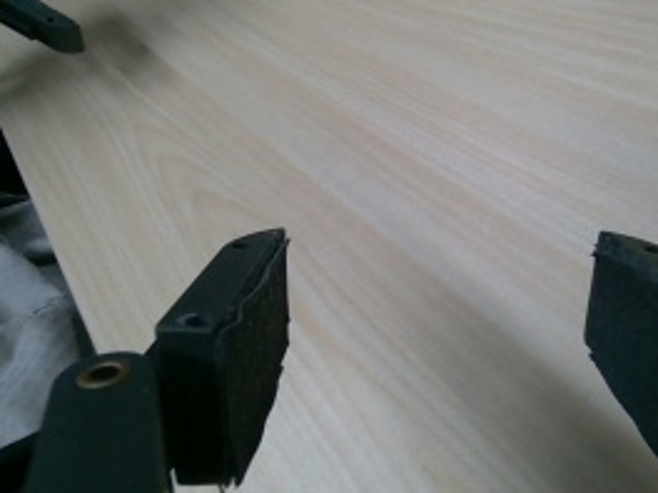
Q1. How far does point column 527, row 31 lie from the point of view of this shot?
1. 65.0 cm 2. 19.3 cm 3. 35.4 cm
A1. 2. 19.3 cm

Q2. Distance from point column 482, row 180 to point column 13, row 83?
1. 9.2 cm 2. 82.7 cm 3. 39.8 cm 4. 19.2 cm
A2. 3. 39.8 cm

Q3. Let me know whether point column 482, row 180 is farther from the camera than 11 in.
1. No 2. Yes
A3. 1. No

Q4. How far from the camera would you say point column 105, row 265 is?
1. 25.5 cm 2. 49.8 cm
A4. 1. 25.5 cm

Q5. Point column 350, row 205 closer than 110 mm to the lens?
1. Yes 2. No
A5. 2. No

